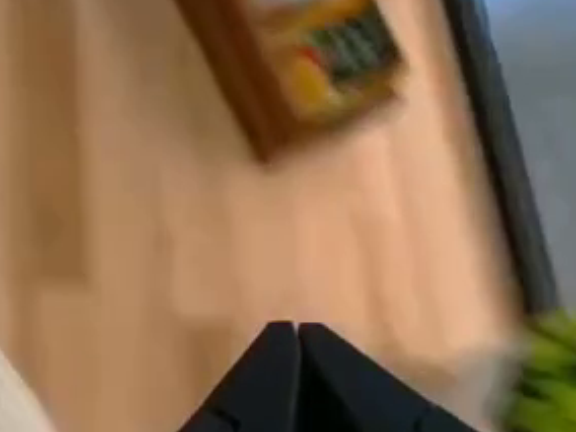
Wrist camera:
- Which has the larger distance to the camera, point column 422, row 203 or point column 19, row 13?
A: point column 19, row 13
B: point column 422, row 203
- B
- Is the camera closer to point column 564, row 248 than to point column 33, row 163?
A: Yes
B: No
- B
- How far away does point column 128, row 153 sit from the point where this was shot?
A: 305 cm
B: 73 cm
C: 149 cm
D: 36 cm
- D
- Give me the range from the camera to point column 179, row 366.
A: 33 cm
B: 56 cm
- A
- Point column 357, row 155 — depth?
A: 85 cm
B: 157 cm
C: 46 cm
D: 25 cm
- C
